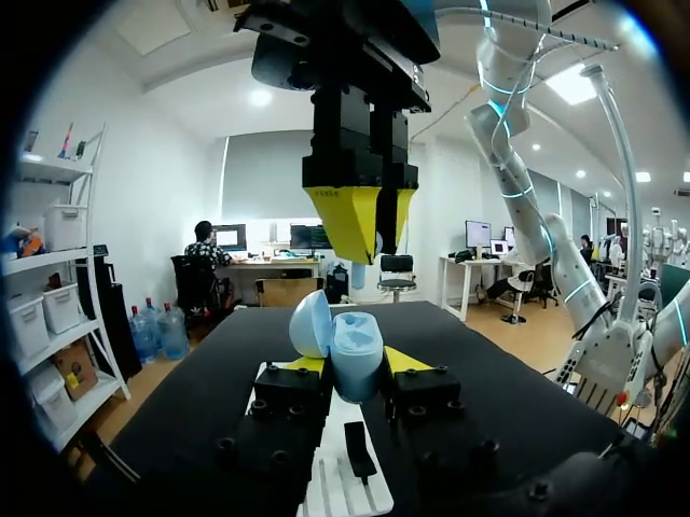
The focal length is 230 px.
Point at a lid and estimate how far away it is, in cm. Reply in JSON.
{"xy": [309, 322], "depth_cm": 9.8}
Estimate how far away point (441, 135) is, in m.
2.709
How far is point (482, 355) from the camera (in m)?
0.382
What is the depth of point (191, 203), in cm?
227.0
